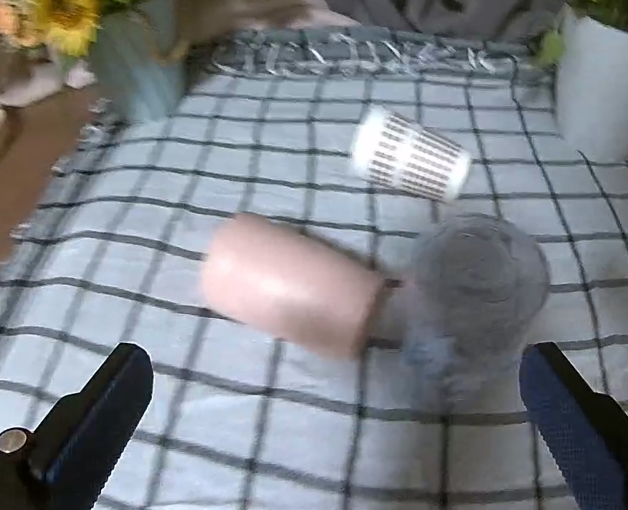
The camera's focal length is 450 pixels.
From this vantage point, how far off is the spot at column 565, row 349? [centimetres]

27.8 centimetres

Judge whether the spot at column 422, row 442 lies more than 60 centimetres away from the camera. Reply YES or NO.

NO

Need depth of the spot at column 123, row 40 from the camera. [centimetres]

41.6 centimetres

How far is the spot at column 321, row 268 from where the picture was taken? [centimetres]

27.2 centimetres

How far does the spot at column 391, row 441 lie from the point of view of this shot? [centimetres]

25.5 centimetres

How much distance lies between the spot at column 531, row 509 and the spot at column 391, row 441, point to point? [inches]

3.9 inches

